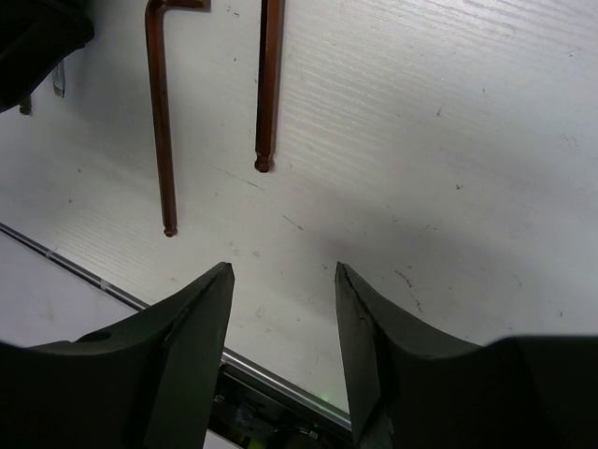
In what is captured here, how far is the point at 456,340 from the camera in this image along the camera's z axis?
0.078 metres

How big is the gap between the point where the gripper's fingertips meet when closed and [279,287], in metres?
0.124

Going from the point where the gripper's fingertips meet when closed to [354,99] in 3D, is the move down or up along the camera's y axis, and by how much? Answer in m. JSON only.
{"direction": "up", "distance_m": 0.087}

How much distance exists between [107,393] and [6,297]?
18.06 inches

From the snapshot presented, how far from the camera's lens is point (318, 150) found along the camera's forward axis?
8.47 inches

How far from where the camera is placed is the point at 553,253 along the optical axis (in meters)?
0.197

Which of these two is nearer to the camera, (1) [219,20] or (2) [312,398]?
(1) [219,20]

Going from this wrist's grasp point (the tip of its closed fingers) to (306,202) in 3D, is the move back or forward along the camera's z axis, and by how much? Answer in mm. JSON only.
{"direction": "forward", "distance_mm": 83}

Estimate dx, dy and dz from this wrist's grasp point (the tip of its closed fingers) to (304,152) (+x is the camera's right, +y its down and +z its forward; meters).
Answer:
(0.009, -0.063, 0.069)

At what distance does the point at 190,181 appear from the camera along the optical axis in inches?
10.05

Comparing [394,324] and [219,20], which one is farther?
[219,20]

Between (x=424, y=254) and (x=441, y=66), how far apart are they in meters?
0.105

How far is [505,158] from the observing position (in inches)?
7.28

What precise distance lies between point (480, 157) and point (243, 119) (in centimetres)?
13.6

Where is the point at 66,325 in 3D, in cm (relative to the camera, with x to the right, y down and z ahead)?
(-24.6, 10.0, 38.3)

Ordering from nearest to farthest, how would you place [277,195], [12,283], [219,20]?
[219,20], [277,195], [12,283]

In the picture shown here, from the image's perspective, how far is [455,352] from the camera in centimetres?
6.9

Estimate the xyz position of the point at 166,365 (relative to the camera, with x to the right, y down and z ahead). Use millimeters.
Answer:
(-27, 28, 75)

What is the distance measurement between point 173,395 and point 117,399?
2.5cm

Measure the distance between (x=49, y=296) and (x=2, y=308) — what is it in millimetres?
95

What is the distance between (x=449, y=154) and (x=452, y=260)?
0.064m

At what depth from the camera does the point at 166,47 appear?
21.8 cm

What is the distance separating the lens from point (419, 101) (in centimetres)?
18.7

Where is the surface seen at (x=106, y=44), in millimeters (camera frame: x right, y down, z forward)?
(-122, -118, 230)

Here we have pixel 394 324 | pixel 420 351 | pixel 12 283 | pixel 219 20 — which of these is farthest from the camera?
pixel 12 283

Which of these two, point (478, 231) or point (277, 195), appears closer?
point (478, 231)

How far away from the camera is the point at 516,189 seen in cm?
18.9
